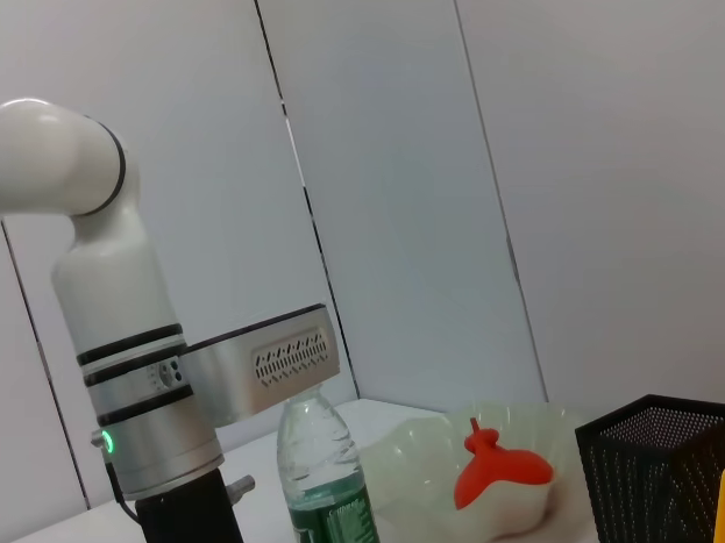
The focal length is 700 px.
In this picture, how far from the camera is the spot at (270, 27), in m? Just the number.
1.021
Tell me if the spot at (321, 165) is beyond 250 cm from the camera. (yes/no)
no
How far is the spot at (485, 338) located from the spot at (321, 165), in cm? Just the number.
36.8
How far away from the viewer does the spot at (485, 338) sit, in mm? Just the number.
798
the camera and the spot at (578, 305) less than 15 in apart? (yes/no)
no
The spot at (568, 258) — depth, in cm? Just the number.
66.1
